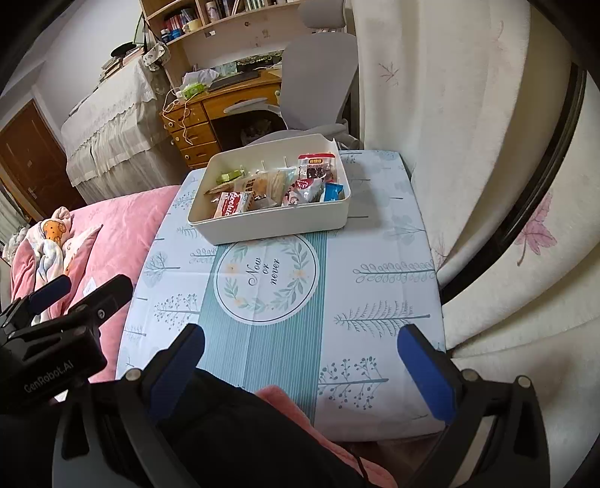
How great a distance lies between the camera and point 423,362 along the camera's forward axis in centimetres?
8.3

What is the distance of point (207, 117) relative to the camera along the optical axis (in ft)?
3.638

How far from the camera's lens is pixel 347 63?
0.557m

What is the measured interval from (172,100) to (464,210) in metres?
1.701

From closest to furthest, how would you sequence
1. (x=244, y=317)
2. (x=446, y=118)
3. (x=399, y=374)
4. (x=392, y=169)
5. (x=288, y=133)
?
(x=446, y=118) < (x=399, y=374) < (x=244, y=317) < (x=392, y=169) < (x=288, y=133)

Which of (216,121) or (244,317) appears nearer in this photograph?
(244,317)

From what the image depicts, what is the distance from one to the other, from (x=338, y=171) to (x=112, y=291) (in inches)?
18.32

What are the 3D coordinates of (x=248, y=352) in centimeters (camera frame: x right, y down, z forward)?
(-8.5, 15.4, 34.5)

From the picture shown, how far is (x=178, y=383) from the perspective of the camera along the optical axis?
7.7 cm

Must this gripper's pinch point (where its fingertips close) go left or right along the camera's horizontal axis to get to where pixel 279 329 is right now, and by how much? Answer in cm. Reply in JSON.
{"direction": "left", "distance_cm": 3.7}

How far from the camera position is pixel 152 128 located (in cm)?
112.8

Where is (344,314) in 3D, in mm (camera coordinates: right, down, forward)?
(70, 91, 356)

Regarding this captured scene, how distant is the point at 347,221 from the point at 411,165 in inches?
10.11

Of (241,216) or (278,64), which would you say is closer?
(241,216)

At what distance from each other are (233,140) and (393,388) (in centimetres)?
167.3

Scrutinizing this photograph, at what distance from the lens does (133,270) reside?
25.41 inches

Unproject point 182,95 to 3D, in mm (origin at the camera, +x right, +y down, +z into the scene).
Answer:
(-725, -995, 1002)

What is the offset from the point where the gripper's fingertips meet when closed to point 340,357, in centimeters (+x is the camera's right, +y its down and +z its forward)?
(5.8, 11.5, 19.2)

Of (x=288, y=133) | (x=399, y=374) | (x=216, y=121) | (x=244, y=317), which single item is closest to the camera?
(x=399, y=374)

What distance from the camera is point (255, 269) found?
425 millimetres

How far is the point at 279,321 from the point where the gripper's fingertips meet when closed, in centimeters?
24.9

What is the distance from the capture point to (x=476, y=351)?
226mm

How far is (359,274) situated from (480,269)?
0.213 metres

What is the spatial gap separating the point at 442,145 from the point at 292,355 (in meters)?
0.396

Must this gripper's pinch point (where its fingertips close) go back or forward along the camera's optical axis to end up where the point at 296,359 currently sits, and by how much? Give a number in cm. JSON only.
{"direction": "forward", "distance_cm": 20.0}

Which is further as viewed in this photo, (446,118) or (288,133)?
(288,133)

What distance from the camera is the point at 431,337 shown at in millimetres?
309
